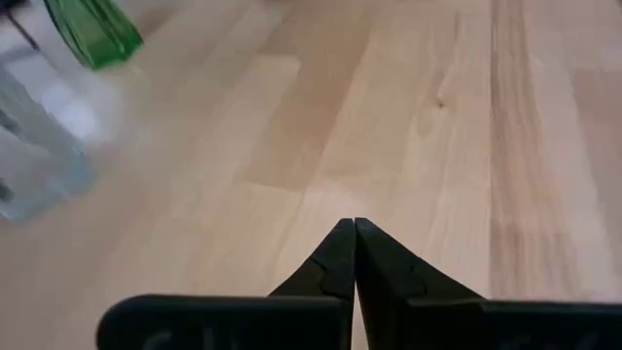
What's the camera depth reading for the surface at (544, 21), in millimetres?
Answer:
250 millimetres.
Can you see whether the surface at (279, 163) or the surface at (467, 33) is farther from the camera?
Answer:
The surface at (467, 33).
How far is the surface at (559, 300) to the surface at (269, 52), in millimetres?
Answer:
261 millimetres.
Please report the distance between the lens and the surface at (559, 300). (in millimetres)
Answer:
127 millimetres.
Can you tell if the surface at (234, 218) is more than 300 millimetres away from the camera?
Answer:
No.
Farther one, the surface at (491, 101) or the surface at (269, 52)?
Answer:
The surface at (269, 52).
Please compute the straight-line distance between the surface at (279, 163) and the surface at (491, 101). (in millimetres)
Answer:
143 millimetres.
